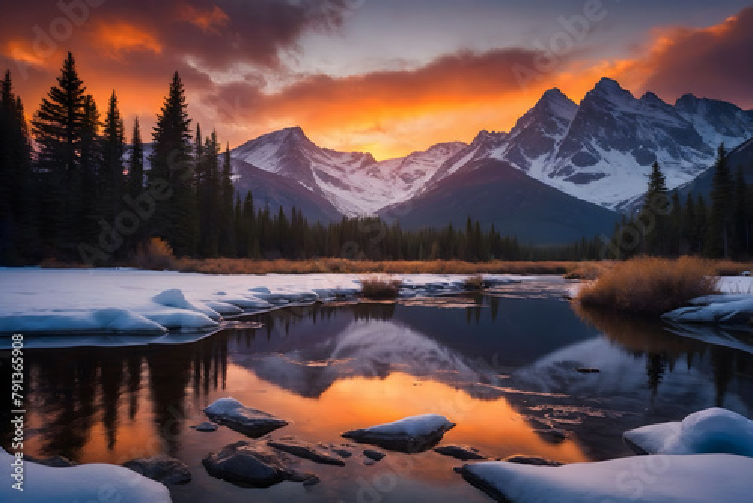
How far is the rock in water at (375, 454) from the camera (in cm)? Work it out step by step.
Edges: (363, 450), (383, 458)
Physical size ≈ 29.2 cm
Size in the image = √((383 − 363)² + (458 − 450)²) = 22 px
Focal length ≈ 420 px
Depth = focal length × physical size ÷ size in the image = 420 × 29.2 ÷ 22 = 557.5 cm
